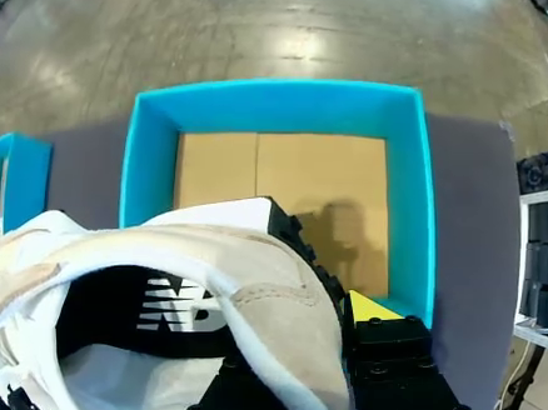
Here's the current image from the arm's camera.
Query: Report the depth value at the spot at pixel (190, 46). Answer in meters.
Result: Depth: 1.348 meters.
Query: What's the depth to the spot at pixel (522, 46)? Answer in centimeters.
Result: 115.6 centimeters or so.
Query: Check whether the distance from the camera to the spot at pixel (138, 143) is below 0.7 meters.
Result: yes
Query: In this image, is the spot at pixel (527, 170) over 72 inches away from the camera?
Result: no
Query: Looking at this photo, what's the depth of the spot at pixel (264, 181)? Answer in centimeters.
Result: It's about 41.3 centimeters away.
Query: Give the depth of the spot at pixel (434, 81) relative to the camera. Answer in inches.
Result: The spot at pixel (434, 81) sits about 47.2 inches away.
